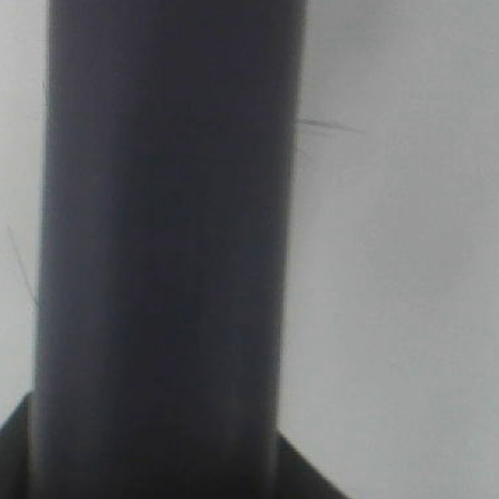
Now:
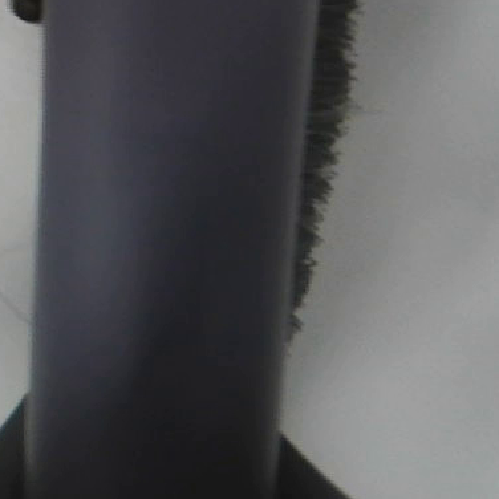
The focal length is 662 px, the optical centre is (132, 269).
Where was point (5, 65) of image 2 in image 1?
out of view
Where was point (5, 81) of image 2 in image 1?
out of view
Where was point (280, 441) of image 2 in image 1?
on the gripper
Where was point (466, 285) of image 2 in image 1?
out of view
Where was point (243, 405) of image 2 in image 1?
on the gripper
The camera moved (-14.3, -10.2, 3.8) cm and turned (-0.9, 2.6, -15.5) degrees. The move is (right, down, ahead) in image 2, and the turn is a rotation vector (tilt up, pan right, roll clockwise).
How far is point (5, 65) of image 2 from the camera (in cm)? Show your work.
Same point in image 1: out of view, so can't triangulate
Estimated depth: about 14.2 cm
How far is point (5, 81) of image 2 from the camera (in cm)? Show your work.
Same point in image 1: out of view, so can't triangulate
Estimated depth: about 14.3 cm
